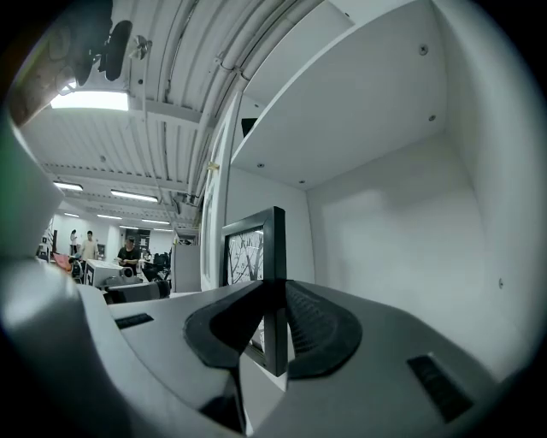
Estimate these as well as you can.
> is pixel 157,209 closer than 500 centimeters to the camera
yes
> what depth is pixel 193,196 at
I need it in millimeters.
It's 2630 millimeters away.
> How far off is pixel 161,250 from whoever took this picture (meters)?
3.854 meters, roughly.
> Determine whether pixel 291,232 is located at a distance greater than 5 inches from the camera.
yes
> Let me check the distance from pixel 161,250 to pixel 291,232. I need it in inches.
Estimated: 224.5 inches.
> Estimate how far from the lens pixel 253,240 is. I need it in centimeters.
Somewhere near 12.7 centimeters.
